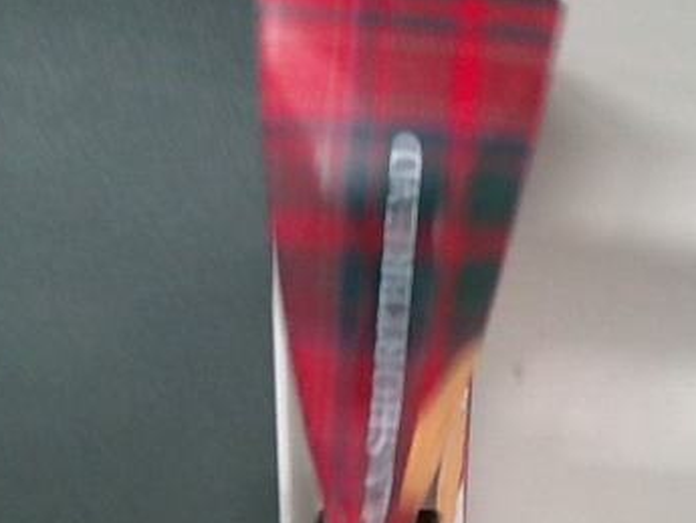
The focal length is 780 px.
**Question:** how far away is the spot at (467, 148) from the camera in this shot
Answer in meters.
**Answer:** 0.109 m

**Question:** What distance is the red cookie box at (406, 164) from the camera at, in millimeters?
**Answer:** 108 mm

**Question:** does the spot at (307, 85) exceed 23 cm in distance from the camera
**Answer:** no

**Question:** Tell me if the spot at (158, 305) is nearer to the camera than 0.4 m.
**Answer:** yes

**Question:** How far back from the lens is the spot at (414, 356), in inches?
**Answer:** 4.4 in

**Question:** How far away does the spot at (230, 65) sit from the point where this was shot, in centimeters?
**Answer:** 21.6 cm

